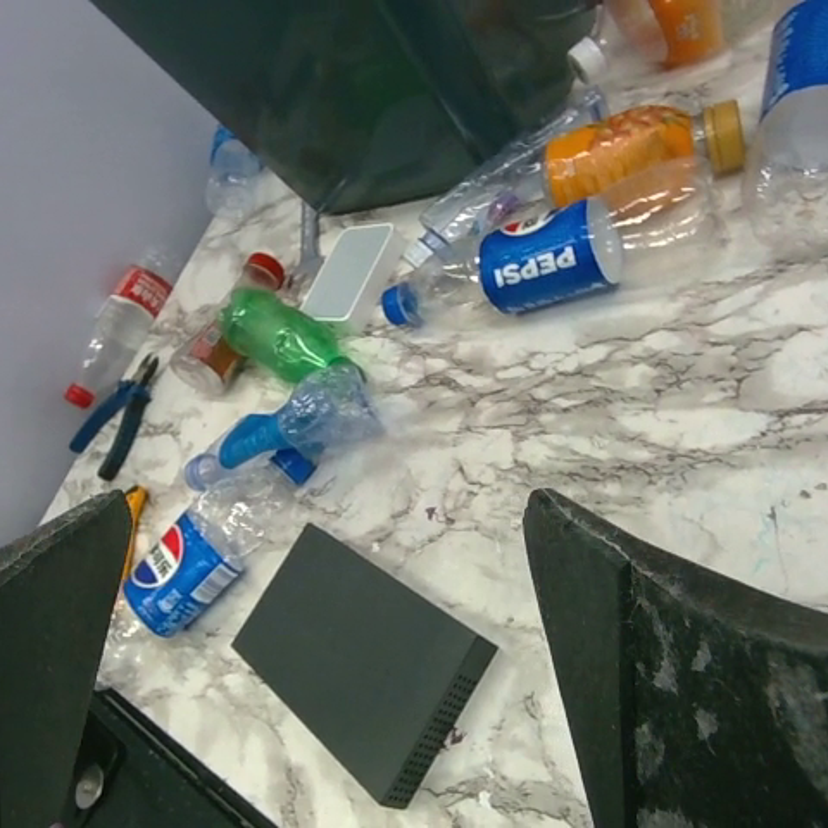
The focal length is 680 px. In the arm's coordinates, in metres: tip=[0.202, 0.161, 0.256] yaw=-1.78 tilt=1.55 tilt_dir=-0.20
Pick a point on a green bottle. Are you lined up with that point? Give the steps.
Green bottle: pixel (269, 332)
Spot straight below the gripper: (659, 733)
Offset right in the image ≈ -0.206 m
Offset up in the image ≈ 0.334 m
Image right, in the arm's axes = (cos(yaw), sin(yaw)) = (cos(-1.78), sin(-1.78)) = (-0.208, -0.978)
Image up, in the arm's axes = (-sin(yaw), cos(yaw)) = (0.978, -0.208)
Move = offset right × image right + offset up × image up = -0.206 × (-0.208, -0.978) + 0.334 × (0.978, -0.208) = (0.369, 0.132) m
Goal = tip + move = (0.202, 0.161) + (0.369, 0.132) = (0.571, 0.293) m
Distance to move = √(0.369² + 0.132²) = 0.392 m
Lined up (within 0.02 m)? 0.392 ≥ 0.02, so no
